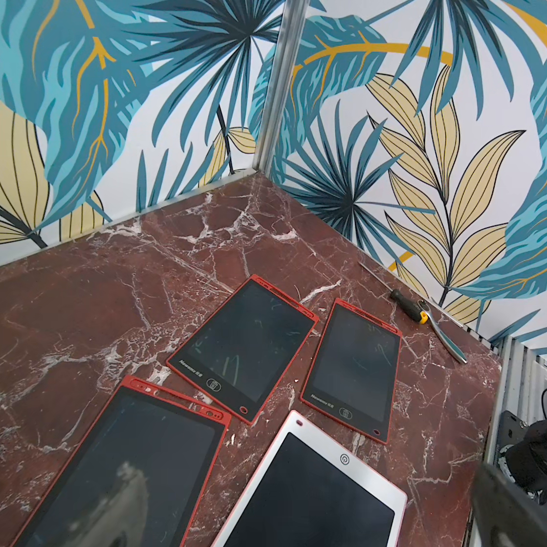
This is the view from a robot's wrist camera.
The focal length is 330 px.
To line the gripper up with the red-framed tablet near column 105, row 526, it needs to move 5 centimetres left.
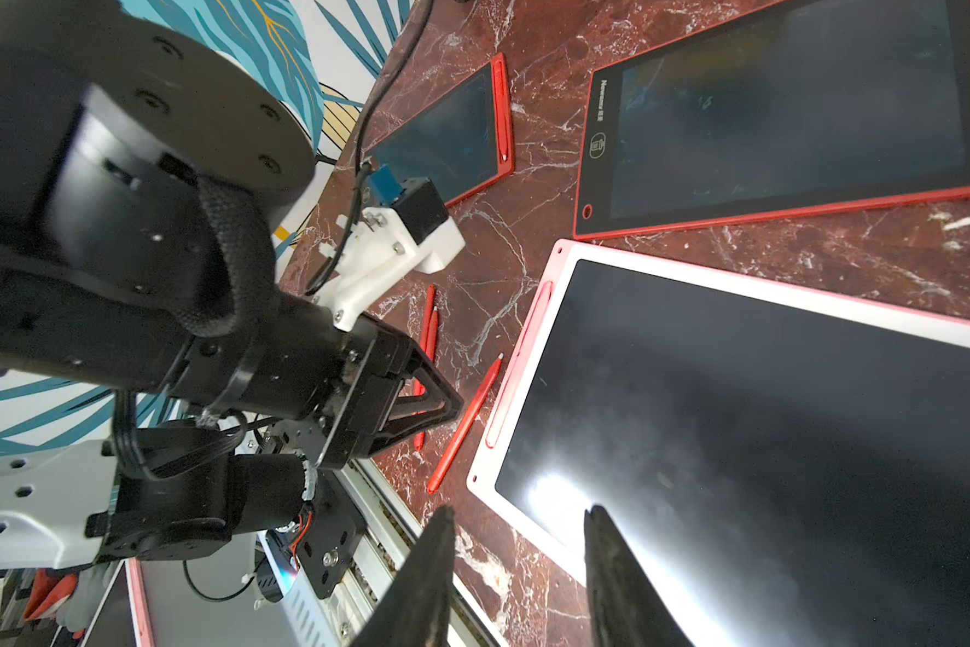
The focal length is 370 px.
To line the gripper up with the red stylus near column 494, row 369, it needs to move 2 centimetres left.
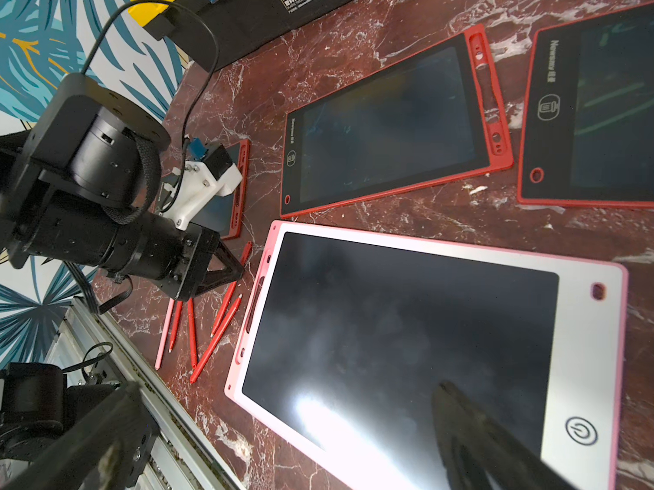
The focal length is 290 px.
To line the gripper up with the pink-and-white tablet near column 377, row 315, it needs to move 8 centimetres right.
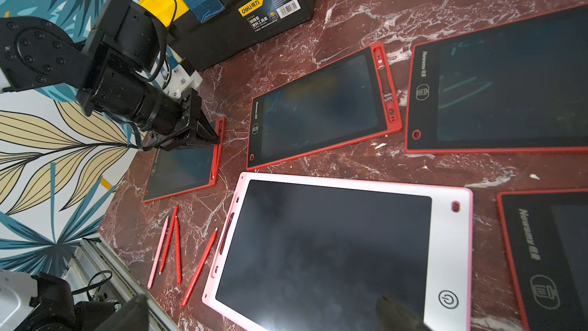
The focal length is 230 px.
To line the gripper up with the red stylus near column 210, row 243, it needs to move 8 centimetres left.
